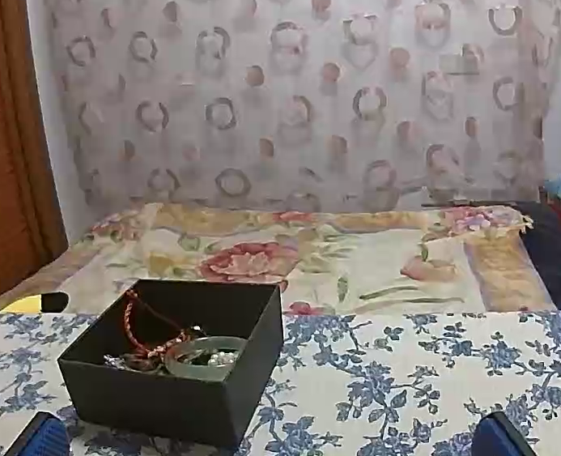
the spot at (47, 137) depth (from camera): 2.176 meters.
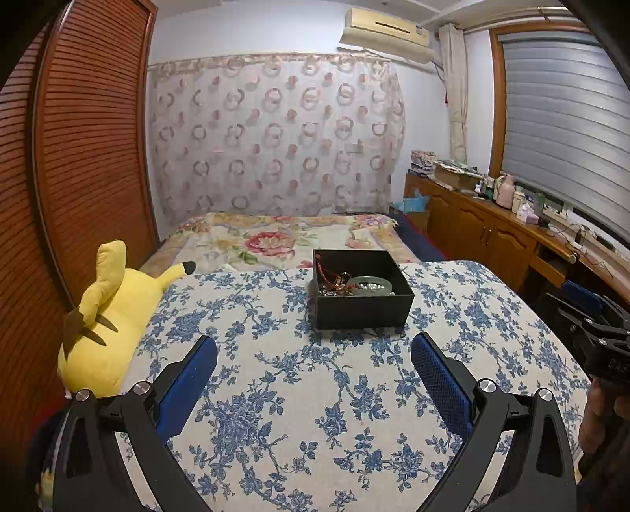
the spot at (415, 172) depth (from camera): 2.089 meters.
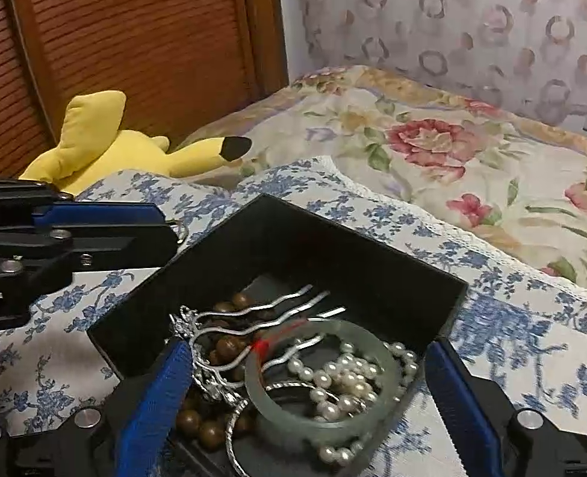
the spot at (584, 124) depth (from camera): 1.361 meters.
